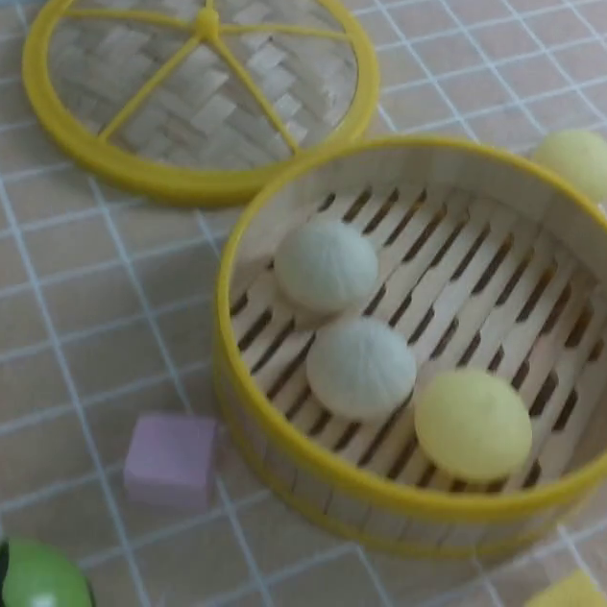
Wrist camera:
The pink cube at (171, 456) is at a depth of 37.9 cm.
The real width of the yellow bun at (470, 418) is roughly 5.2 cm.
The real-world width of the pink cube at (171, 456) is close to 3.7 cm.
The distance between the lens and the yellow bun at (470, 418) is 38.1 cm.
